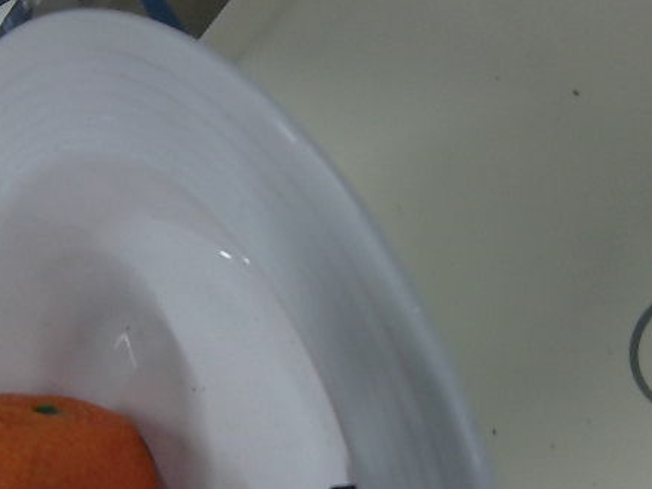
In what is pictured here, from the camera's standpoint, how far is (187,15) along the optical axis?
0.258m

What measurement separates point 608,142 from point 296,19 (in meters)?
0.111

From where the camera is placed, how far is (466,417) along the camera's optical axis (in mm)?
108

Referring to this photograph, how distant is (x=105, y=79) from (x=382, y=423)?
84 millimetres

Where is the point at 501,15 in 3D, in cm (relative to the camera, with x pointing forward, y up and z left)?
(19.6, 6.4, -4.9)

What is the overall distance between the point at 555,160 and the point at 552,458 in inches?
3.41

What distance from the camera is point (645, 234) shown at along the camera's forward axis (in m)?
0.179

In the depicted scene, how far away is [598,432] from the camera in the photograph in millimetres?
191

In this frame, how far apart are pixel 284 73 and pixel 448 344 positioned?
4.26 inches

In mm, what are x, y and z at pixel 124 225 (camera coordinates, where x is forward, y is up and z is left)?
(169, 5, 49)

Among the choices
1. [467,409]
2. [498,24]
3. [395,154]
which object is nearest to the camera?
[467,409]

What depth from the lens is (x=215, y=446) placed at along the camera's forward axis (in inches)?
7.08

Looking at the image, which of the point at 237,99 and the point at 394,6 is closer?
the point at 237,99

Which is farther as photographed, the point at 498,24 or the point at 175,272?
the point at 498,24

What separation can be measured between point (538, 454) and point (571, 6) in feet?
0.414

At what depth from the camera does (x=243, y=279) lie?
16.1 centimetres

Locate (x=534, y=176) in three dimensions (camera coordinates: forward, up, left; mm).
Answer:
(195, 19, -59)

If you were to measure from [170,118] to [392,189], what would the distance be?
0.107 m

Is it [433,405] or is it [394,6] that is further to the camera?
[394,6]

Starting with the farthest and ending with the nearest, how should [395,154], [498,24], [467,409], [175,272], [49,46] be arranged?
[395,154]
[498,24]
[175,272]
[49,46]
[467,409]

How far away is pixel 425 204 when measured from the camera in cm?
21.6

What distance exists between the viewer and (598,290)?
18.7 cm

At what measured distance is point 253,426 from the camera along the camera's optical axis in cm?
17.2
